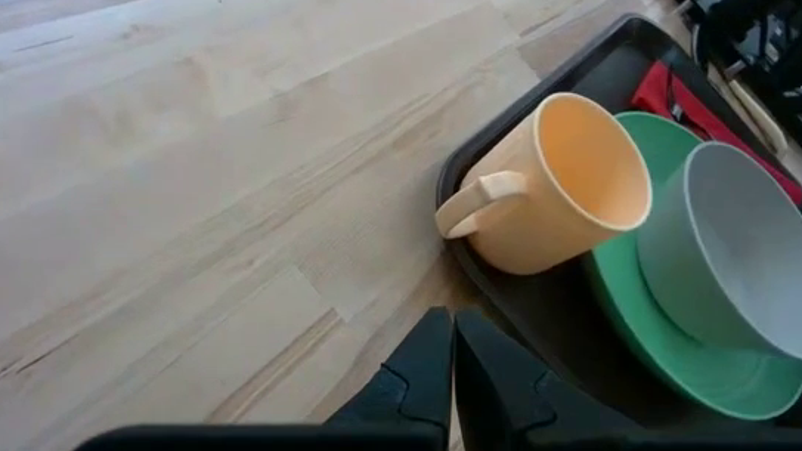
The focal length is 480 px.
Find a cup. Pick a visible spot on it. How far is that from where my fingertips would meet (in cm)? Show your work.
Where the fingertips would meet: at (457, 333), depth: about 11.0 cm
Cup: at (553, 194), depth: about 24.7 cm
Ahead = object depth - fingertip depth = 24.7 - 11.0 = 13.7 cm
Right of the fingertips: about 6.2 cm
Down from the fingertips: about -4.7 cm
Distance = sqrt(ahead^2 + right^2 + down^2) = sqrt(13.7^2 + 6.2^2 + (-4.7)^2) = 15.8 cm
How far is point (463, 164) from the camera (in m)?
0.318
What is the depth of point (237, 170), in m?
0.263
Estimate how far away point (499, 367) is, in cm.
7.6
